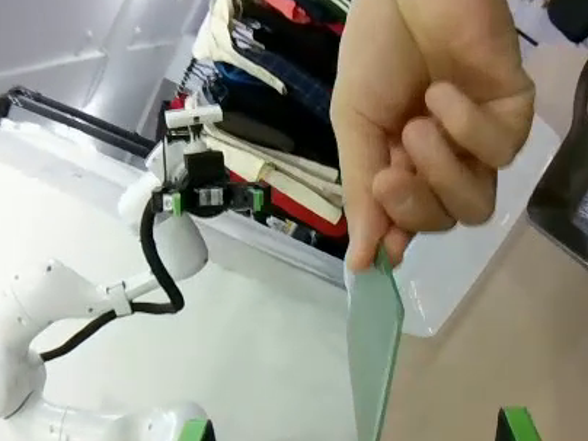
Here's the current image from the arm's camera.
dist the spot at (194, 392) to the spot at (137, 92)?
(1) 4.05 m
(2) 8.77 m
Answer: 1
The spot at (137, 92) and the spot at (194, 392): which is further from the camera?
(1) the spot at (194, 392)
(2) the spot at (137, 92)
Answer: 2
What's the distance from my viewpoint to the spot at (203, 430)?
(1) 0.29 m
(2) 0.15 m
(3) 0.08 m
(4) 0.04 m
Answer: 2
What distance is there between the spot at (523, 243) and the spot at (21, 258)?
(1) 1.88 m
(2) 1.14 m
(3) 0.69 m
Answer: 1
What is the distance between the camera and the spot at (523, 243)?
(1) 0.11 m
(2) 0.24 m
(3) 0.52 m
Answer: 3
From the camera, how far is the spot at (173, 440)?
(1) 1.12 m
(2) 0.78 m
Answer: 2
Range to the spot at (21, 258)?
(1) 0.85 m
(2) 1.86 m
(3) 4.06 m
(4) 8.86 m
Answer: 2
